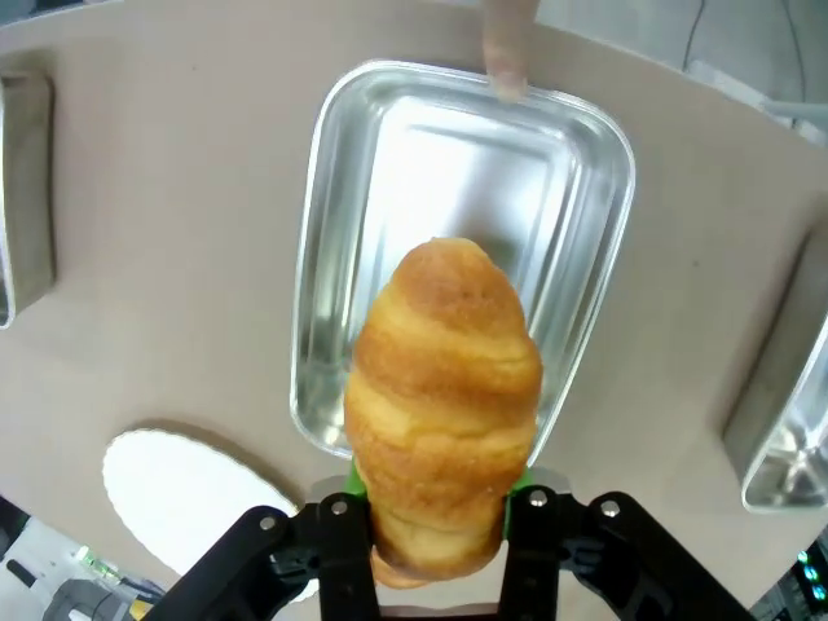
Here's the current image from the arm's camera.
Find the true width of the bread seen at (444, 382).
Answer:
2 in.
